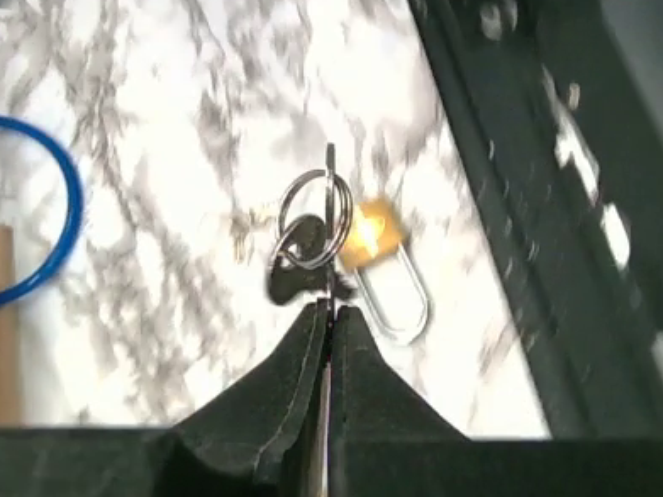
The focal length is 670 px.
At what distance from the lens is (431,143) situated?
0.54 meters

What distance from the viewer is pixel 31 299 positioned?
64.6cm

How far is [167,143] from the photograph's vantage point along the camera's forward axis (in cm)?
63.7

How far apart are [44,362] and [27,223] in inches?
5.66

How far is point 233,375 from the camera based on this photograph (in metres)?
0.55

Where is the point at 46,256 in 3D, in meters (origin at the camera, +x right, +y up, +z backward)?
(-0.274, -0.008, -0.652)

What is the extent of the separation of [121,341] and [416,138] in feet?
1.03

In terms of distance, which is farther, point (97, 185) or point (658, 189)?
point (97, 185)

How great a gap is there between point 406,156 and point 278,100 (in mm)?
137

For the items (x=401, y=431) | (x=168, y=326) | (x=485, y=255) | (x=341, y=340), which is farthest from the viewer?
(x=168, y=326)

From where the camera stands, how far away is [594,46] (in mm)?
512

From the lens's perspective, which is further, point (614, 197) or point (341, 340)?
point (614, 197)

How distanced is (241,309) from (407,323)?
0.14 metres

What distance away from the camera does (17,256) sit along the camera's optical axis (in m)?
0.66

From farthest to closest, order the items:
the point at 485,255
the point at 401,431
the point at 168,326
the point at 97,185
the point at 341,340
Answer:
the point at 97,185
the point at 168,326
the point at 485,255
the point at 341,340
the point at 401,431

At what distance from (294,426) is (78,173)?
638 mm

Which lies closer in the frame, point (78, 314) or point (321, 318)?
point (321, 318)

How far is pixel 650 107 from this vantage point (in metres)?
0.48

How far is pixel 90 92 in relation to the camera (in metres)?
0.69

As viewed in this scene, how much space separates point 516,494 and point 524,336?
0.47 metres

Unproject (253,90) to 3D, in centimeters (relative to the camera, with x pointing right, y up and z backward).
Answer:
(-7.2, 14.6, -61.7)

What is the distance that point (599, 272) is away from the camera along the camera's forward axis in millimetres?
470

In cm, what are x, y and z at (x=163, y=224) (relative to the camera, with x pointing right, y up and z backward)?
(-15.3, 2.2, -61.4)
